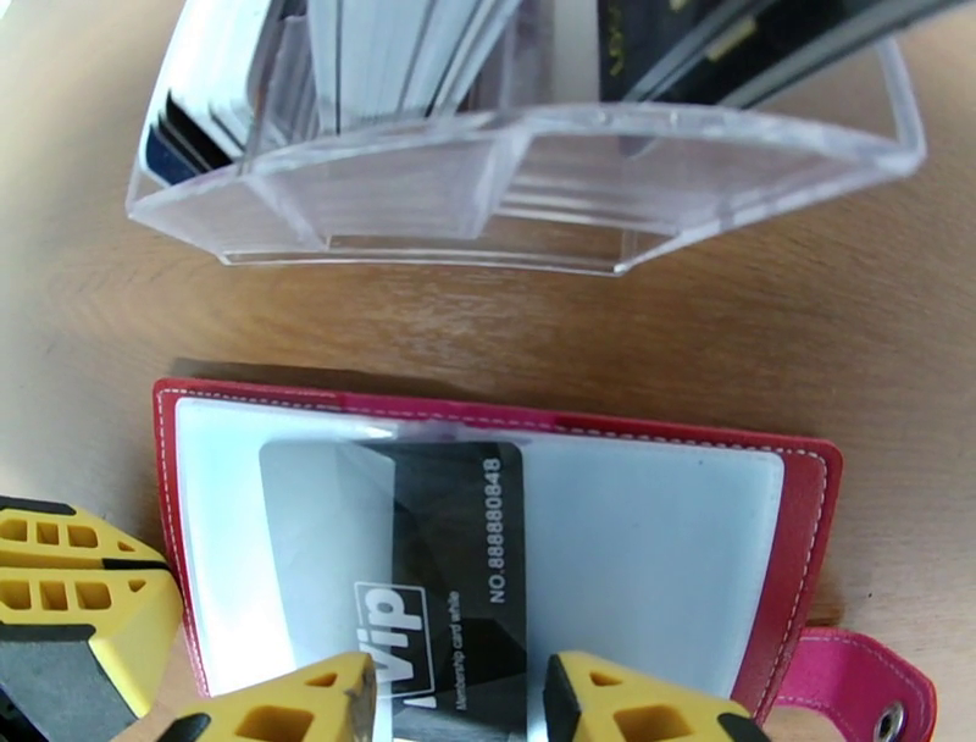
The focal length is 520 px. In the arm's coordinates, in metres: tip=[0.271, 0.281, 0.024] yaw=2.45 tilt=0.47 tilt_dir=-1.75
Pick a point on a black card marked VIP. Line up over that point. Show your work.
Black card marked VIP: pixel (450, 549)
Going straight down, the gripper lands at: (500, 645)
Gap right in the picture ≈ -0.009 m
Gap up in the picture ≈ 0.021 m
Picture right, in the arm's axes = (cos(yaw), sin(yaw)) = (cos(2.45), sin(2.45)) = (-0.770, 0.638)
Picture up, in the arm's axes = (-sin(yaw), cos(yaw)) = (-0.638, -0.770)
Move = gap right · picture right + gap up · picture up = -0.009 · (-0.770, 0.638) + 0.021 · (-0.638, -0.770) = (-0.006, -0.022) m
Goal = tip + move = (0.271, 0.281) + (-0.006, -0.022) = (0.265, 0.259) m
Distance to move = √((-0.006)² + (-0.022)²) = 0.023 m
Lined up before the move (within 0.02 m)? 0.023 ≥ 0.02, so no
